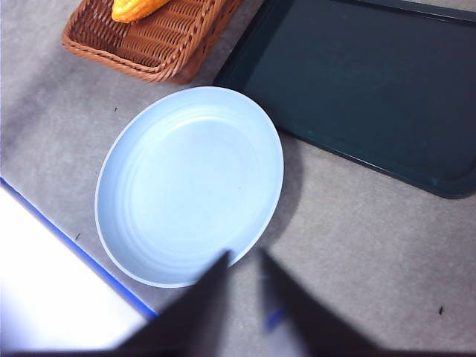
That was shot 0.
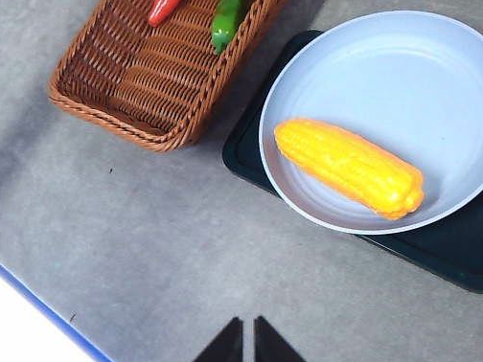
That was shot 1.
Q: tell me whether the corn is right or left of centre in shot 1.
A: right
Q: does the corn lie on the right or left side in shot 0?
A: left
